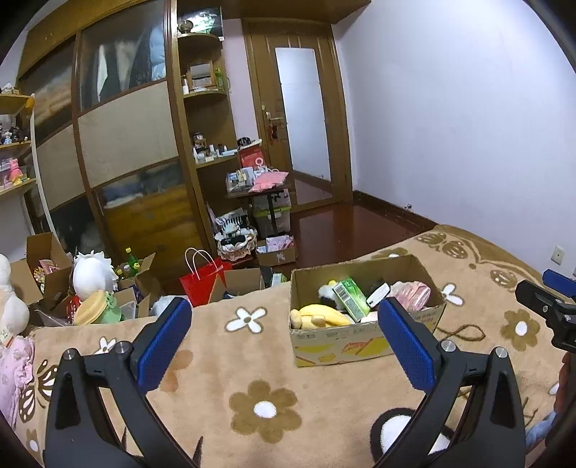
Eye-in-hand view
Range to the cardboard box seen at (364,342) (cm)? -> I'd say 28.3cm.
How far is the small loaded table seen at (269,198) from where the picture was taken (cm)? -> 135.4cm.
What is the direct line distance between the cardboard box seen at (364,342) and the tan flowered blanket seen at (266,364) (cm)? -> Best guess: 17.1cm.
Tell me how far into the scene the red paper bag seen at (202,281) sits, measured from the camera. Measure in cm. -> Depth: 85.9cm.
